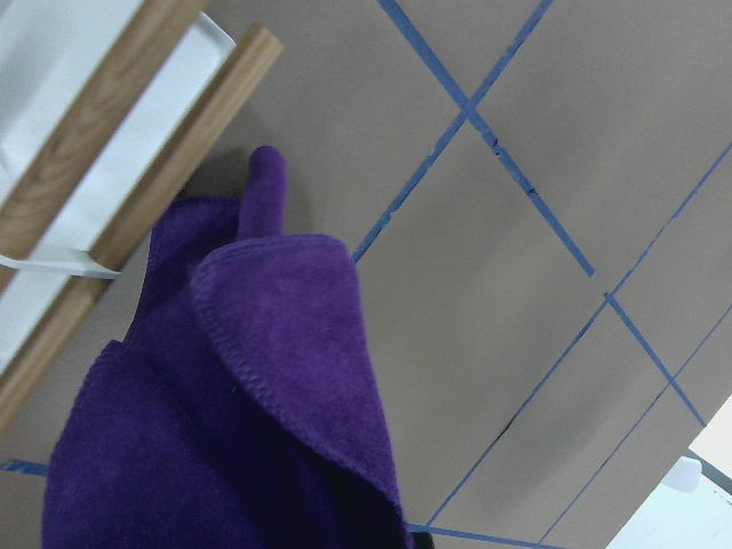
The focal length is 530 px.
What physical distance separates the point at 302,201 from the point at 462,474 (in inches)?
18.92

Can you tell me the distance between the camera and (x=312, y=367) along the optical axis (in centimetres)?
18.8

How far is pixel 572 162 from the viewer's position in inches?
20.77

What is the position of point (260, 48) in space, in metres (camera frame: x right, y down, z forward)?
(-0.043, -0.093, 0.217)

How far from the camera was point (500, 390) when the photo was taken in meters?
0.66

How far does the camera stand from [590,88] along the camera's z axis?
1.613 ft

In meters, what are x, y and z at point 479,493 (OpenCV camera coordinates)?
(0.161, 0.308, 0.759)

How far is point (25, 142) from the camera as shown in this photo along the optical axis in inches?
10.84

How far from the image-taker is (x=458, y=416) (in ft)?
2.07

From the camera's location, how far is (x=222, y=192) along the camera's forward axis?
1.142 ft

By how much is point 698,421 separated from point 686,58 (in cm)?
93.4

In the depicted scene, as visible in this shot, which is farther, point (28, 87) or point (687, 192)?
point (687, 192)

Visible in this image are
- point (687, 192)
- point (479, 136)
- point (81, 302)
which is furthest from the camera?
point (687, 192)

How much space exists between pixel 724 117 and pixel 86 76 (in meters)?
0.69

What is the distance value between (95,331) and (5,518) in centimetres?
15.6

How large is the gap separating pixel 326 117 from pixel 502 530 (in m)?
0.77

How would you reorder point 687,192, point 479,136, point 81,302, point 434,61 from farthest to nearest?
point 687,192, point 479,136, point 434,61, point 81,302

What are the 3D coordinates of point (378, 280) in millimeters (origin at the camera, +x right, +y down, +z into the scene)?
(10, 3, 459)

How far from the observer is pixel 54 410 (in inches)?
13.82

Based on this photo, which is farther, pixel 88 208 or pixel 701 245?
pixel 701 245

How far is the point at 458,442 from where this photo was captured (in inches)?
25.93

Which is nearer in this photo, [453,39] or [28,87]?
[28,87]

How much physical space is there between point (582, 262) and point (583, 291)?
0.05 meters
